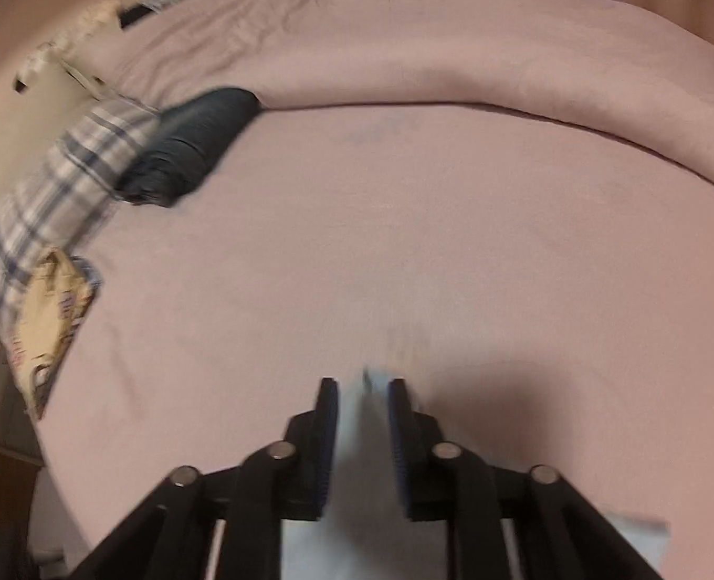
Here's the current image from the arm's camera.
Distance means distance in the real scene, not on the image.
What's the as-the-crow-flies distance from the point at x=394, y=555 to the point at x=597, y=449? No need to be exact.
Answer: 127 mm
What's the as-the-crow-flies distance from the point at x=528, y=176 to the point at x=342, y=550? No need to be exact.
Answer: 308 mm
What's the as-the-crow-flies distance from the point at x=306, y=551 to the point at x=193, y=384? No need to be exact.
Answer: 152 mm
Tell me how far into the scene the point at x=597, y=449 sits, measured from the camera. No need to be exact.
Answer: 126 mm
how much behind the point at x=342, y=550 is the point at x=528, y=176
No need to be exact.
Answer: 104 mm
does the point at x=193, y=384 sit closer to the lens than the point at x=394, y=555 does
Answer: no
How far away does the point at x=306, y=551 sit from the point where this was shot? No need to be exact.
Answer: 139 mm
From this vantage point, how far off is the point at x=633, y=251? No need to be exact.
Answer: 177 mm
